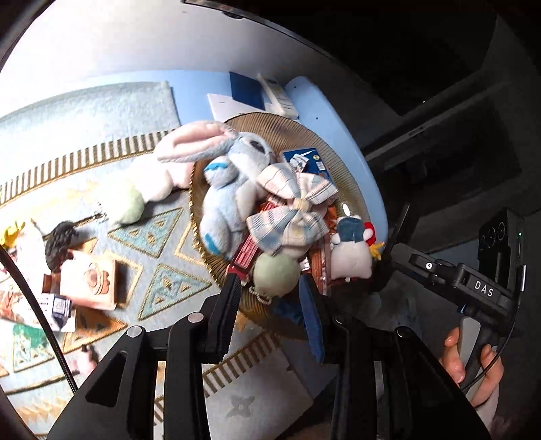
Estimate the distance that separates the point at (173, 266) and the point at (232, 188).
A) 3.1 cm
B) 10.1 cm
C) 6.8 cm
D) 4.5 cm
B
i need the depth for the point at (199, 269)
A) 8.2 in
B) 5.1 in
A
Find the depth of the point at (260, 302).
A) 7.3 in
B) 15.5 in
A
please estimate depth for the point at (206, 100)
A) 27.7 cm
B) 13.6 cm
A
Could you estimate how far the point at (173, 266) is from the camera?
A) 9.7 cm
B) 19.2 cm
B
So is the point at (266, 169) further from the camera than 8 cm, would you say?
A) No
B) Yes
B
